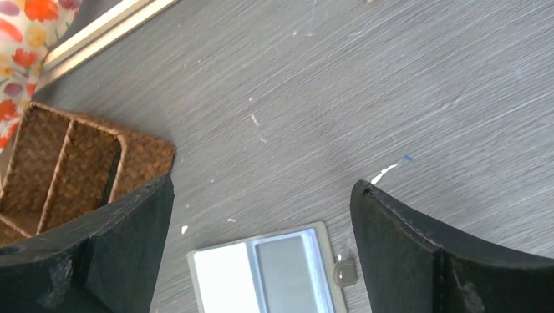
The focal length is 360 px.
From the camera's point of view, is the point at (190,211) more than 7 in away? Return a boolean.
true
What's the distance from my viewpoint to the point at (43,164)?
19.1 in
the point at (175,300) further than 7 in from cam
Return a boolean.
true
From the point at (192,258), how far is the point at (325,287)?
5.9 in
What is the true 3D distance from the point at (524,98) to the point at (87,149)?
18.0 in
